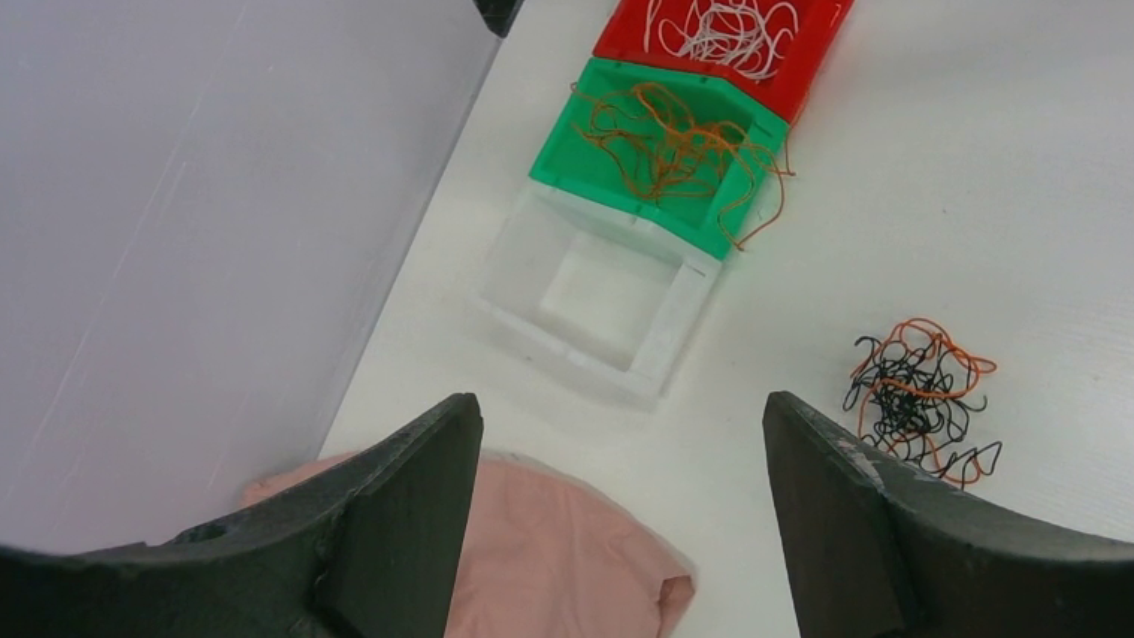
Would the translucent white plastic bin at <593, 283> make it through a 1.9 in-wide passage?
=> Nope
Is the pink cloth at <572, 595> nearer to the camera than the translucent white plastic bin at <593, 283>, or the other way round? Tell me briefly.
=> The pink cloth is in front.
